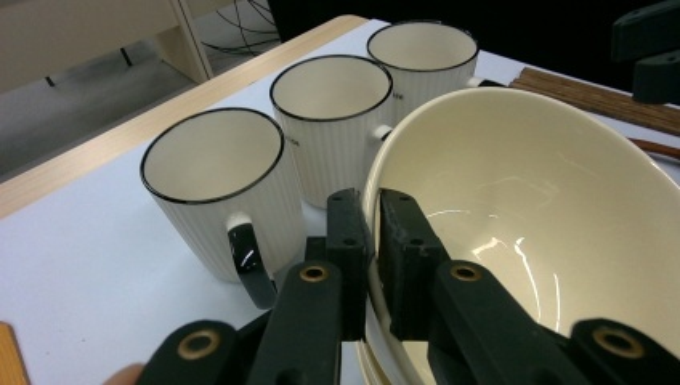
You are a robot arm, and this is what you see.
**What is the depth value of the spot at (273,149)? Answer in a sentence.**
That's 23.8 centimetres.

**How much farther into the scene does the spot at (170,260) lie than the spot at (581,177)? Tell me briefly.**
Roughly 14.8 centimetres farther from the camera.

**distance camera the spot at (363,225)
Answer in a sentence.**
Its depth is about 8.5 centimetres.

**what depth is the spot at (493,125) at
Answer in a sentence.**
Its depth is about 12.2 centimetres.

